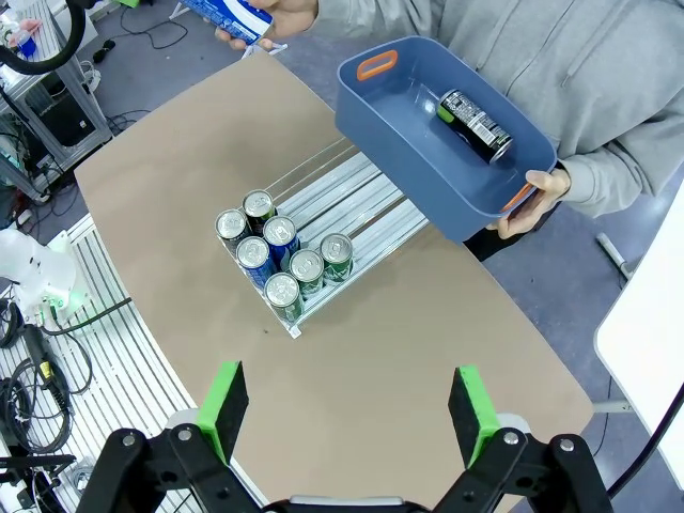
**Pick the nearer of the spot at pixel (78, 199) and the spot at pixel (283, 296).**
the spot at pixel (283, 296)

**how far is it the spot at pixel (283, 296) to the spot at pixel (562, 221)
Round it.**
around 1.8m

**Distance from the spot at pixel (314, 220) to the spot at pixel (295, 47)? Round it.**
around 1.8m

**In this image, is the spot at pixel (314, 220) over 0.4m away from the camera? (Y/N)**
Y

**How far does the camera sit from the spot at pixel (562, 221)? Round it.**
around 1.8m

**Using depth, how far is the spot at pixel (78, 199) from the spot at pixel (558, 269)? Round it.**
around 2.5m

